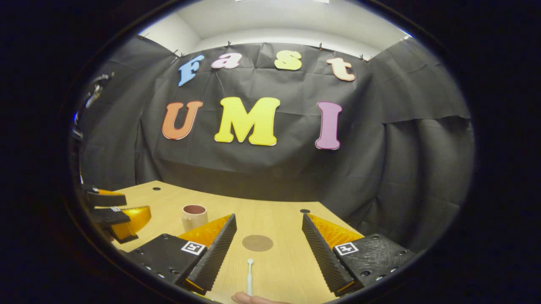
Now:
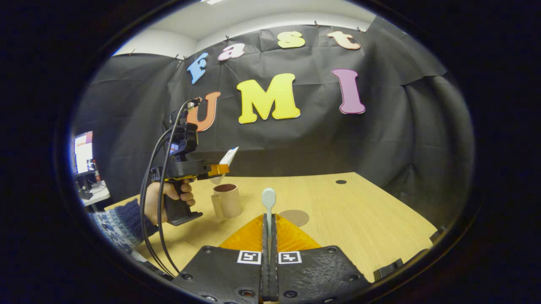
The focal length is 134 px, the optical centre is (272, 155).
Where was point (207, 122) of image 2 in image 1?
[183, 131]
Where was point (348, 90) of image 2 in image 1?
[327, 126]
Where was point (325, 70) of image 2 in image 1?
[311, 101]
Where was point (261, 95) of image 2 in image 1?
[242, 116]
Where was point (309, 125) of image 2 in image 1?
[282, 155]
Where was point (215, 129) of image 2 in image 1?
[189, 141]
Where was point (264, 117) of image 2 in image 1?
[240, 140]
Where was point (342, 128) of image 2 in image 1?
[313, 162]
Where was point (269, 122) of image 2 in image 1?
[244, 145]
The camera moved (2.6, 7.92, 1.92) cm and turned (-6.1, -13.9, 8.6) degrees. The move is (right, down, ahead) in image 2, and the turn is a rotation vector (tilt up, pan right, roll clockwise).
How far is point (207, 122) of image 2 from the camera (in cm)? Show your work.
Match in image 1: (183, 131)
Lens distortion: too large to triangulate
Estimated depth ≈ 81.1 cm
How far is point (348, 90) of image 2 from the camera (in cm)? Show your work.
Match in image 1: (327, 126)
Lens distortion: too large to triangulate
Estimated depth ≈ 55.6 cm
